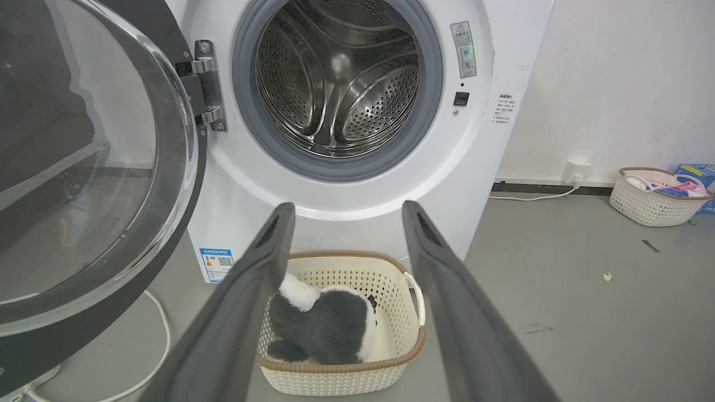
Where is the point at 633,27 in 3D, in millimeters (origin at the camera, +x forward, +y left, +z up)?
(829, -916, 557)

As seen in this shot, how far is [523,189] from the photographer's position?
44.95 inches

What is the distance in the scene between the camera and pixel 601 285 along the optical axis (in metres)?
0.74

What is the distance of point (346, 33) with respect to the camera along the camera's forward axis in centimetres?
70.8

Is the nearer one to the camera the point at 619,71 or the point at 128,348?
the point at 128,348

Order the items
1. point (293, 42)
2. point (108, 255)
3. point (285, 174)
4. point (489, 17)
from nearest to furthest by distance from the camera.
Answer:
point (108, 255), point (489, 17), point (285, 174), point (293, 42)

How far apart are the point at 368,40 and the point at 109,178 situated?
654 mm

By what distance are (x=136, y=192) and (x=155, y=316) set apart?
0.42 m

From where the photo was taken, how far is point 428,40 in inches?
15.71

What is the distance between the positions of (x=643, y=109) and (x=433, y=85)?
1.12 metres

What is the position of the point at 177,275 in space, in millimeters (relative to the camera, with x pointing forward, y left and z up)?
(696, 460, -208)

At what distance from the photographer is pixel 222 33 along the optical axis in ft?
1.29

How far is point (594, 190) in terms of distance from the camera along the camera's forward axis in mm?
1156

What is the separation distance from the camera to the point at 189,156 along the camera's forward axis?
0.30 m

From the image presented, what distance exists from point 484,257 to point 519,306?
0.574 ft

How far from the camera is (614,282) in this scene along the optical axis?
0.75 metres

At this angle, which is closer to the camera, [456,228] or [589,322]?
[456,228]

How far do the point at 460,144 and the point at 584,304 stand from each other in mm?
593

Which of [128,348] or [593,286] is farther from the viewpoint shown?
[593,286]

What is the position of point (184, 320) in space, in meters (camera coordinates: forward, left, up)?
(0.590, 0.378, -0.277)

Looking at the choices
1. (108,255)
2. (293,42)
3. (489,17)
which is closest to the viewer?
(108,255)

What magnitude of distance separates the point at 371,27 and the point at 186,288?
2.669 ft

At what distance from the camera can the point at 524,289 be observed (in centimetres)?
72.3
